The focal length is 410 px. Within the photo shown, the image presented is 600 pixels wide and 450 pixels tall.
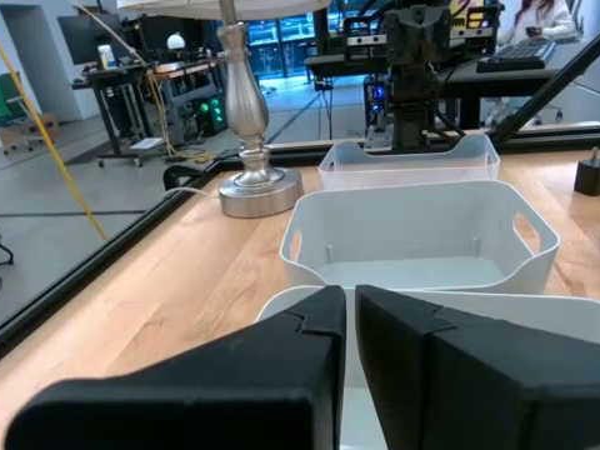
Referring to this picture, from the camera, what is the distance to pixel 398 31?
0.468 m

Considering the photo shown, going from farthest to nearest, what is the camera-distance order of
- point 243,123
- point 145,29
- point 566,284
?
point 145,29 > point 243,123 > point 566,284

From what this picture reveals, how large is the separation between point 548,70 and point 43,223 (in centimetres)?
350.1

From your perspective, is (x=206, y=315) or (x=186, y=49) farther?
(x=186, y=49)

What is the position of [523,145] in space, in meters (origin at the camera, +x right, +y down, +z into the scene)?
(0.377, -0.134, 0.674)

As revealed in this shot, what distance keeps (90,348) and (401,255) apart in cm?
31.5

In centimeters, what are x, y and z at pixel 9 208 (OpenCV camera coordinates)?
(-253.0, -14.6, 353.7)

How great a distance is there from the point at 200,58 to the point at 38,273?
2658 mm

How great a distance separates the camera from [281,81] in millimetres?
4311

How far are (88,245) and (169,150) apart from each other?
1664mm

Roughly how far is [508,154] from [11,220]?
3.840 metres

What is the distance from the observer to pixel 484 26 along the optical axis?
48.9 centimetres

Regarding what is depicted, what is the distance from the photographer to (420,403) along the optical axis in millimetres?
68

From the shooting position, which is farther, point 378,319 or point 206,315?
point 206,315

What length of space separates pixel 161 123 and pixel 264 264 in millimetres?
4106

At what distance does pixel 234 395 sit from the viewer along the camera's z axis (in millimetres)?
38

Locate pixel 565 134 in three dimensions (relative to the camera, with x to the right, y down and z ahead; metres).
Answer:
(0.454, -0.155, 0.679)

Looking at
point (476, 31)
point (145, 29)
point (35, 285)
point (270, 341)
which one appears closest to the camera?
point (270, 341)

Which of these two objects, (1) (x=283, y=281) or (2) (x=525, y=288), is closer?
(2) (x=525, y=288)

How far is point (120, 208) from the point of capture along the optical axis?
10.241 feet

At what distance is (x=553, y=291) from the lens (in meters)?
0.343

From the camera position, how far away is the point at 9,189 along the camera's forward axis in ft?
13.358

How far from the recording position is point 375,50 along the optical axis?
52.6 centimetres
